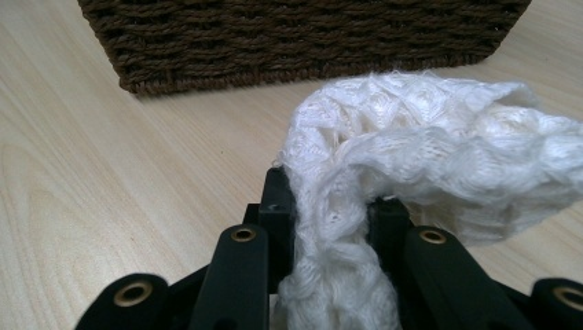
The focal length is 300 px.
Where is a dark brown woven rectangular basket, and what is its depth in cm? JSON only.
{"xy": [183, 44], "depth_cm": 17.4}
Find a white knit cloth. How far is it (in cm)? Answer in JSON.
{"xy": [446, 143], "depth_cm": 7.6}
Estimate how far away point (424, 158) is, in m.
0.075
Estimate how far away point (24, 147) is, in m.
0.176
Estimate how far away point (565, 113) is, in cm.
19.8
